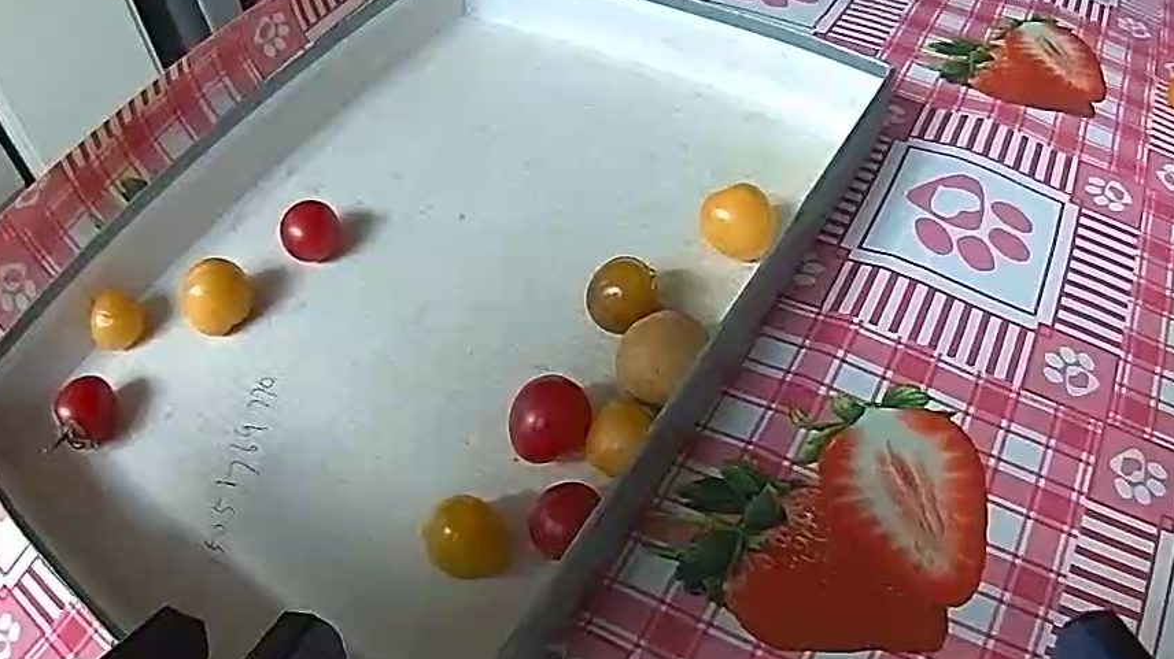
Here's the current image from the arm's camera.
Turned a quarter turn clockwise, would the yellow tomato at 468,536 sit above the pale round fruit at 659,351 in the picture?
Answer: yes
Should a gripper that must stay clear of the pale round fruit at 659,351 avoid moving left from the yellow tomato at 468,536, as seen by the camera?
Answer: no
